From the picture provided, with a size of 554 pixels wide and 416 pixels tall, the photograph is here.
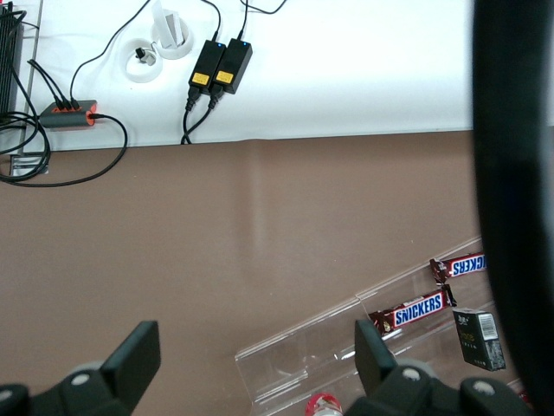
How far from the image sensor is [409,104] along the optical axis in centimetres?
67.7

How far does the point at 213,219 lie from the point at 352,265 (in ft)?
0.842

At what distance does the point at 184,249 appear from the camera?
0.595 meters

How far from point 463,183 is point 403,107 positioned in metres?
0.185

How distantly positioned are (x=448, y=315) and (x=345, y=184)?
272mm

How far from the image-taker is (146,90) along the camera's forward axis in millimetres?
671

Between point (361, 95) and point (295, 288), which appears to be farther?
point (361, 95)

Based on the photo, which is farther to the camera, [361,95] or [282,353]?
[361,95]

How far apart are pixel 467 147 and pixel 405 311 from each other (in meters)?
0.351

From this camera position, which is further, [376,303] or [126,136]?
[126,136]

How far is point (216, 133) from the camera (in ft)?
2.203

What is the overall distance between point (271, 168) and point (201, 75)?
21.4 cm

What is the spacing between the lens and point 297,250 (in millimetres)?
596

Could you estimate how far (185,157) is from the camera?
0.656 metres

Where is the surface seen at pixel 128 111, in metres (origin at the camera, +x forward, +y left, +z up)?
(0.666, 0.297, 0.181)

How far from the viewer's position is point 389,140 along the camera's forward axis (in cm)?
67.4

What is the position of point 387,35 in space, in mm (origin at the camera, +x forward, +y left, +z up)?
(709, -216, 350)

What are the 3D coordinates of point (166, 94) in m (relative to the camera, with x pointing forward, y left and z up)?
(0.672, 0.226, 0.217)

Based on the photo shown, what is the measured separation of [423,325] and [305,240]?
0.229 metres

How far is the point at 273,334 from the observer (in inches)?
21.98

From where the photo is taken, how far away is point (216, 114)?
0.668 meters
